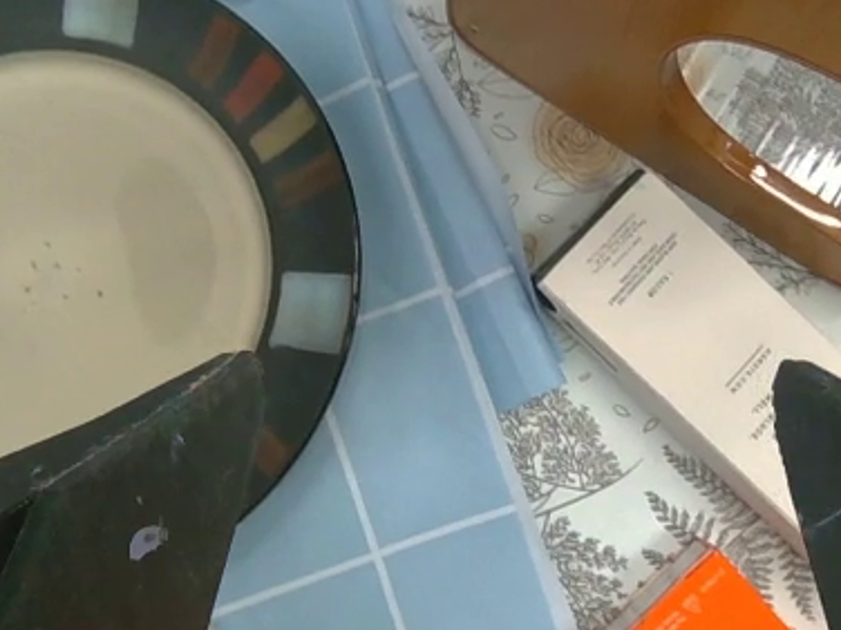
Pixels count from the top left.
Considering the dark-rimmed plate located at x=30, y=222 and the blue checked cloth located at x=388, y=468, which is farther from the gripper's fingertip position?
The dark-rimmed plate.
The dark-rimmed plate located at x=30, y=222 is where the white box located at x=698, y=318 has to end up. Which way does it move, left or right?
Left.
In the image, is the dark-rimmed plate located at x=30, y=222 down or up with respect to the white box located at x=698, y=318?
Up.
